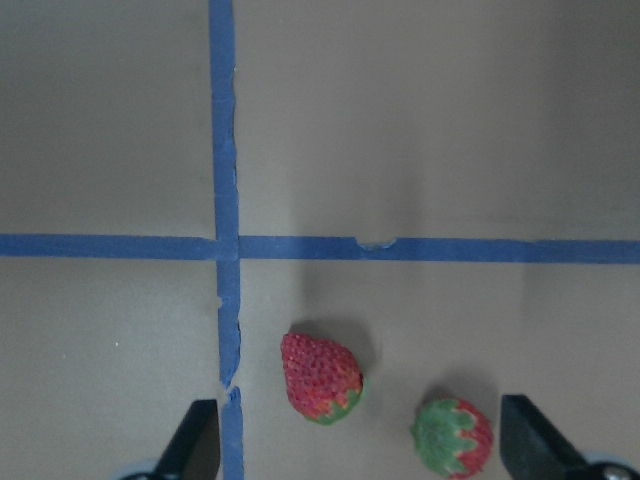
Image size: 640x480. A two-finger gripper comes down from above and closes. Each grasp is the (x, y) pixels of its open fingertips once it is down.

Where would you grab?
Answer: [[254, 367], [386, 375]]

